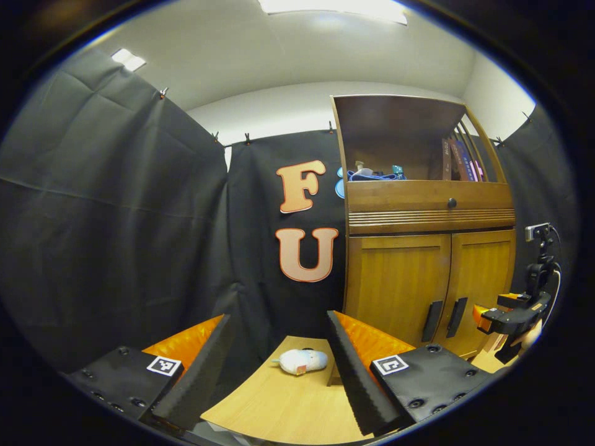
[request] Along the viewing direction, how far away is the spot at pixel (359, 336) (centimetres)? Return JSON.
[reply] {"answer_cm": 10.5}
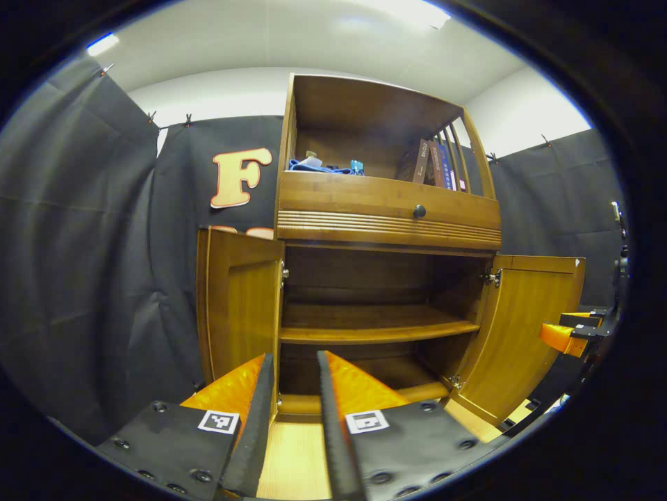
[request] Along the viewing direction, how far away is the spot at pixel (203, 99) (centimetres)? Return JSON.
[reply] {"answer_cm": 88.6}
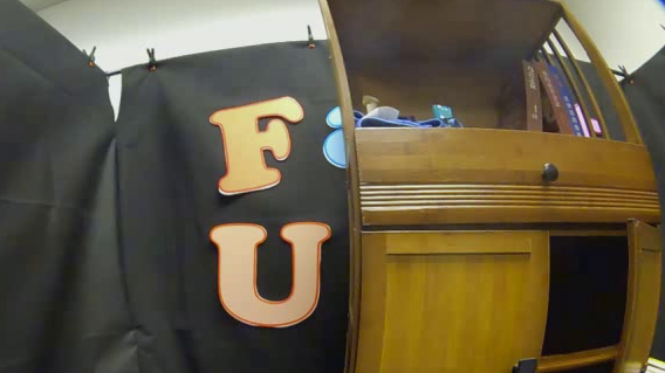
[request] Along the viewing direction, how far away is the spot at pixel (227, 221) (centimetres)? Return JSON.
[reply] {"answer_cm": 101.2}
